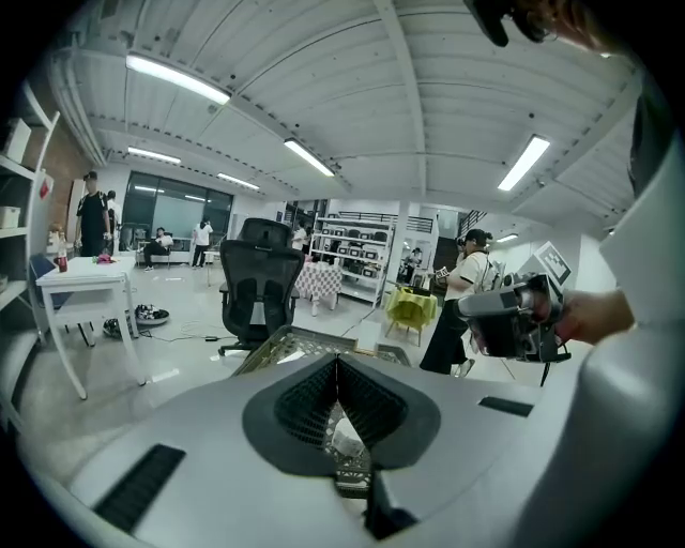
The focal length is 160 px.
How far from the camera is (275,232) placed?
90.9cm

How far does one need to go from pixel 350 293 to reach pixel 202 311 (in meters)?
2.97

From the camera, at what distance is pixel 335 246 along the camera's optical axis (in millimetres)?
4235

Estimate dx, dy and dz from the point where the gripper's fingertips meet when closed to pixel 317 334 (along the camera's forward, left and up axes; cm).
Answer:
(66.5, 11.3, -24.4)

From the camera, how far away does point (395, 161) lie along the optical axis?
2543 mm

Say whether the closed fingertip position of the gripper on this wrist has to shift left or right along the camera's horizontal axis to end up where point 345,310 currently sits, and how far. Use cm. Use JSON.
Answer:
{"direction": "right", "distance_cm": 11.8}

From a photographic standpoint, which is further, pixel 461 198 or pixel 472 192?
pixel 461 198

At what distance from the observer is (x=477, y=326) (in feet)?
0.56

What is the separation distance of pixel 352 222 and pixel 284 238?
9.992ft

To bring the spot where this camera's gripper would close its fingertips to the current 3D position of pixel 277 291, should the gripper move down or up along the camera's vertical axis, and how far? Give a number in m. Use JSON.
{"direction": "down", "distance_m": 0.064}

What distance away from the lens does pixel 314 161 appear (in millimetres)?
2401

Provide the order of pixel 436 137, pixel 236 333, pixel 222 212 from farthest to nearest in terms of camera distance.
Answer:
1. pixel 222 212
2. pixel 436 137
3. pixel 236 333

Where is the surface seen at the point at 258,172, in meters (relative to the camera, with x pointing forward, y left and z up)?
(3.709, 2.169, 2.775)

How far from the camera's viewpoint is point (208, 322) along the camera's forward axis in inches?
64.66

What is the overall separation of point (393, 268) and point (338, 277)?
1.68 m

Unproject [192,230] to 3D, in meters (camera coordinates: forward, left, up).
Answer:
(3.947, 4.571, 1.386)

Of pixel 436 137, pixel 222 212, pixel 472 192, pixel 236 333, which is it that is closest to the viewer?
pixel 236 333

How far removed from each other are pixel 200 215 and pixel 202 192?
2.565 ft

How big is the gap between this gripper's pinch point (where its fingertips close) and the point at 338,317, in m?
2.66

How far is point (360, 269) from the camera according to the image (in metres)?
3.96

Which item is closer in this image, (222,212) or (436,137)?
(436,137)

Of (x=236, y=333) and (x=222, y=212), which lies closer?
(x=236, y=333)

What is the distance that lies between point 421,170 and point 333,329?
3.00 metres

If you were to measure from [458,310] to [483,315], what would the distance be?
31 mm

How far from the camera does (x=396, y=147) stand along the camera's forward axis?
2.13m

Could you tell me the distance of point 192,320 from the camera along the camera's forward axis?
61.53 inches

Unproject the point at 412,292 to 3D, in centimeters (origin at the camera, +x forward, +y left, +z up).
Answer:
(201.8, -97.6, -23.6)
